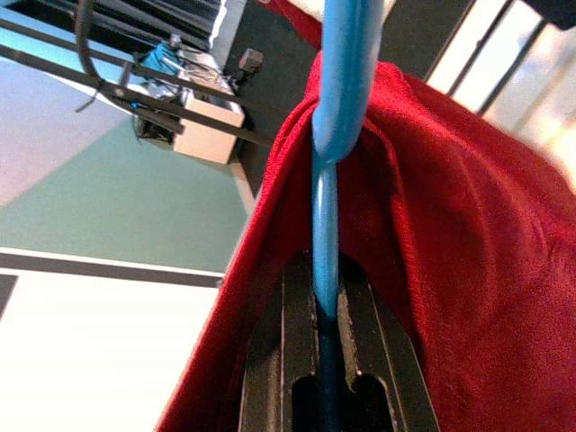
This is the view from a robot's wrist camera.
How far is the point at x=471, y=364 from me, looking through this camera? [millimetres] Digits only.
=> 104
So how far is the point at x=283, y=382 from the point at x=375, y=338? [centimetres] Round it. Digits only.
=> 2
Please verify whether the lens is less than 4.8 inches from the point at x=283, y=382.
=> Yes.
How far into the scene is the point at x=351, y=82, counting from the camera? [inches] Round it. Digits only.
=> 3
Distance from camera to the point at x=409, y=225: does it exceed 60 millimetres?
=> Yes.
